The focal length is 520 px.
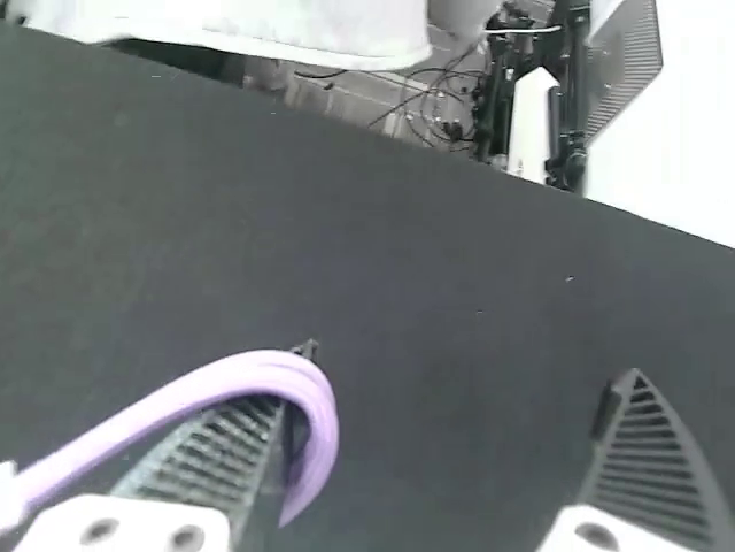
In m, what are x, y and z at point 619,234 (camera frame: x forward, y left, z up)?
(0.269, -0.133, 0.019)

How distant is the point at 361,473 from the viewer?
211 millimetres

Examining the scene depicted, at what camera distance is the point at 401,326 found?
235mm

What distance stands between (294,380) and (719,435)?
0.747 feet

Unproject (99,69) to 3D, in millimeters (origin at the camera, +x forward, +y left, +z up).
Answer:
(256, 129, 99)

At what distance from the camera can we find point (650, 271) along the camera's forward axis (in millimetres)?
264

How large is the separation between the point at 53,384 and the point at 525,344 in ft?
0.657

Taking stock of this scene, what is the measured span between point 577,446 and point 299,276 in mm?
143

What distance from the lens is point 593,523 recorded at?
74mm

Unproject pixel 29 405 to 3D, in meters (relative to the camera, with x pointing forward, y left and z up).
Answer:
(0.202, 0.128, -0.052)

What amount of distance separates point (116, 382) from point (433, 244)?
0.151m

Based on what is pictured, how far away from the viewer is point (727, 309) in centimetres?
26.3

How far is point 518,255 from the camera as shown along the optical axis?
256 millimetres

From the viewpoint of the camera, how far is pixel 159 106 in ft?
0.834

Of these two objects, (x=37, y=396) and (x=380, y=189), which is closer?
(x=37, y=396)

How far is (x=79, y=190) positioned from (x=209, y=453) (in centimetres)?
18.7

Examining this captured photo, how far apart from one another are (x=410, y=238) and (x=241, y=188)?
0.084 metres

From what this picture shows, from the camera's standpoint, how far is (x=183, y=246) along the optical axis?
0.232 m

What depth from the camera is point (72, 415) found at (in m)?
0.203

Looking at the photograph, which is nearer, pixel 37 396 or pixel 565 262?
pixel 37 396
